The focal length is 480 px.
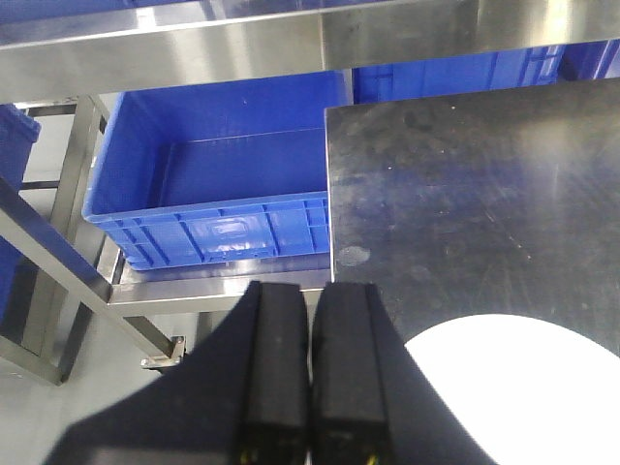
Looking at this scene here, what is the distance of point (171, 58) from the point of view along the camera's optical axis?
1.414 ft

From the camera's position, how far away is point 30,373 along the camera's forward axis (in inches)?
46.60

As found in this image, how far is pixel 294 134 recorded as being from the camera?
3.485ft

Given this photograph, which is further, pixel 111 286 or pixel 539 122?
pixel 111 286

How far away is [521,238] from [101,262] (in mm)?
763

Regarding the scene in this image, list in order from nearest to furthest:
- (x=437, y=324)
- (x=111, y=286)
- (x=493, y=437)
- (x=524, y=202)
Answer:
(x=493, y=437) → (x=437, y=324) → (x=524, y=202) → (x=111, y=286)

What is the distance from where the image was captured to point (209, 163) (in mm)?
1045

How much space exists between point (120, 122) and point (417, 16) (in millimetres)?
680

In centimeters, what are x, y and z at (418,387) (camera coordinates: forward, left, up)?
(7.9, -2.0, -2.9)

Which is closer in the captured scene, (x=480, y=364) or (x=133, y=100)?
(x=480, y=364)

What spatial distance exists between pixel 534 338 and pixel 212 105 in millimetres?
834

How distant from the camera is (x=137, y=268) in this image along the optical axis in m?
0.896

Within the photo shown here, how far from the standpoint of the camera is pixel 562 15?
0.401 metres

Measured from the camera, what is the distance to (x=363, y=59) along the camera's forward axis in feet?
1.421

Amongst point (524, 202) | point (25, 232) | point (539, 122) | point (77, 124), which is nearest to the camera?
point (524, 202)

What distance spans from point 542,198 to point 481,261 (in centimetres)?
7.9

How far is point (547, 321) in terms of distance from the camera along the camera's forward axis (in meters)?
0.326

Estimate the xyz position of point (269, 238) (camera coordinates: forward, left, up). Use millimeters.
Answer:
(832, 50, -48)

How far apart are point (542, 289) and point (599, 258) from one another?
0.164 feet

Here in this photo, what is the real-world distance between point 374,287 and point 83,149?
150.4cm

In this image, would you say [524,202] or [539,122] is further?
[539,122]

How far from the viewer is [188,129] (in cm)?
106.4

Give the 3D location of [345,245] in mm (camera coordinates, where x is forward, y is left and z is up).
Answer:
(385, -38, -28)
